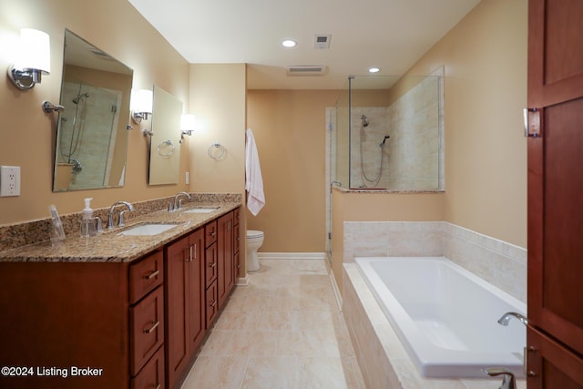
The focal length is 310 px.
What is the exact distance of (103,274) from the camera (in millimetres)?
1182

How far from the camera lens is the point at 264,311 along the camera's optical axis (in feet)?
9.18

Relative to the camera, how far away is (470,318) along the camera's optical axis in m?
2.01

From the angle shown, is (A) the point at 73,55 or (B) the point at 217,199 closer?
(A) the point at 73,55

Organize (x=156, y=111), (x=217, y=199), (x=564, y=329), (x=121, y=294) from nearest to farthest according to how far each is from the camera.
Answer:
(x=564, y=329) → (x=121, y=294) → (x=156, y=111) → (x=217, y=199)

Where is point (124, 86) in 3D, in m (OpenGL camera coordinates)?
(-1.13, 0.74, -2.13)

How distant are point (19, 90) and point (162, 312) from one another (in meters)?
1.16

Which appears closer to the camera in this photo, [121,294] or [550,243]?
[550,243]

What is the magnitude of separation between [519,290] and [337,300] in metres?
1.54

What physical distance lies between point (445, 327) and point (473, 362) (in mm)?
1061

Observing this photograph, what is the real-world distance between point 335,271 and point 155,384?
2135 millimetres

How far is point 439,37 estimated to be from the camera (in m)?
2.74

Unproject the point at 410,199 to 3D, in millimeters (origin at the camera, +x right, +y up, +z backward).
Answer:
(1022, -39, -2697)

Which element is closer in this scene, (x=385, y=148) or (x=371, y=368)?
(x=371, y=368)

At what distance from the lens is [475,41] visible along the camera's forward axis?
2.19 metres

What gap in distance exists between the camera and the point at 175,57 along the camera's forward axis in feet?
9.97

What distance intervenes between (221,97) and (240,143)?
54 cm

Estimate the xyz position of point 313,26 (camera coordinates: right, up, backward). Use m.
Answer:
(0.18, 1.38, -2.59)

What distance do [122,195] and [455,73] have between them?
2.66 m

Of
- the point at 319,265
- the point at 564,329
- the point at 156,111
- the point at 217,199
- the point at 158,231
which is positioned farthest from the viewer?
the point at 319,265

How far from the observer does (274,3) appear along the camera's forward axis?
2.25 meters

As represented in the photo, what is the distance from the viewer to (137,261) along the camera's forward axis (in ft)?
4.17

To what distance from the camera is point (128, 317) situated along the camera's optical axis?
3.97 ft
